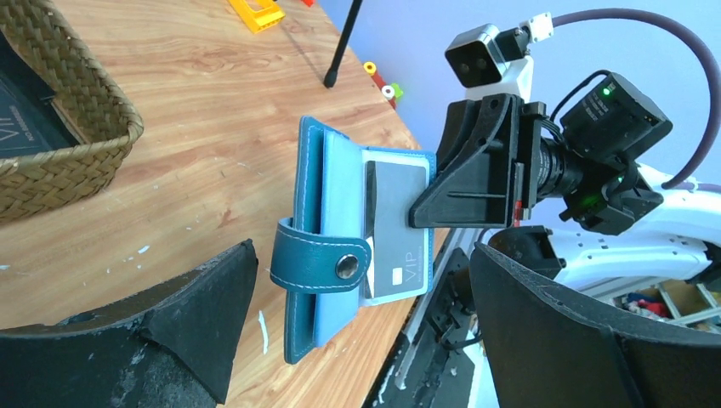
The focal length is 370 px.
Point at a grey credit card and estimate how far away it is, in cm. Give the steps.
Position in the image: (396, 182)
Endpoints: (396, 164), (396, 296)
Span in the image = 296 - 164 = 132 px
Real span ≈ 8.7 cm
Distance = focal length * real span / span in the image = 370 * 8.7 / 132 = 24.4 cm
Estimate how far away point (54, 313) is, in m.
0.201
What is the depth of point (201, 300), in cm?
9.8
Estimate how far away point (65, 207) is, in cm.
22.9
